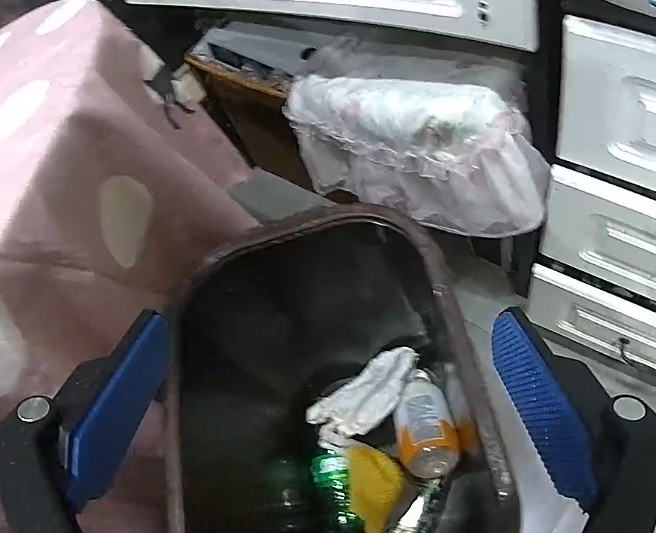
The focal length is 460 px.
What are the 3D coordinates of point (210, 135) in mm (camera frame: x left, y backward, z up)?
(116, -430, 125)

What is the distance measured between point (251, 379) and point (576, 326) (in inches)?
18.97

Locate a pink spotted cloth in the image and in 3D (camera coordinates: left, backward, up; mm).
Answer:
(30,196), at (159, -208, 31)

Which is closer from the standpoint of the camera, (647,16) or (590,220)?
(647,16)

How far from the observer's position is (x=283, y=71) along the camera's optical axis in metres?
0.700

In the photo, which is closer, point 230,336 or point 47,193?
point 47,193

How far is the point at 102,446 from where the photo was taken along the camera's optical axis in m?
0.078

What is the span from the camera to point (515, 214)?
501 millimetres

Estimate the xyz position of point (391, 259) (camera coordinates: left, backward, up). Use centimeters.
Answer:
(-5.0, -36.6, 0.5)

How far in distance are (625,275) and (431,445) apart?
316 mm

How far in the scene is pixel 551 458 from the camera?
0.081 m

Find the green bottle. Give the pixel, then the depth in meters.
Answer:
(331, 482), 0.472 meters

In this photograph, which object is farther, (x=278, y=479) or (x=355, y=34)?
(x=355, y=34)

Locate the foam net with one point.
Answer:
(376, 475)

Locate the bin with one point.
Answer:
(452,302)

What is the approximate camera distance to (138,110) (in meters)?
0.326

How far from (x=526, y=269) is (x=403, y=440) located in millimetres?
320

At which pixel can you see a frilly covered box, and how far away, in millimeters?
[407, 144], 518 millimeters

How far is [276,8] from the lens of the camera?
1.655 feet

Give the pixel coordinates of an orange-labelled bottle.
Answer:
(425, 430)

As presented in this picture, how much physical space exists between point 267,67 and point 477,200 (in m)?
0.427

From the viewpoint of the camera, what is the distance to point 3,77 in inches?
13.66

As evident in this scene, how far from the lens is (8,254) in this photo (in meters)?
0.195
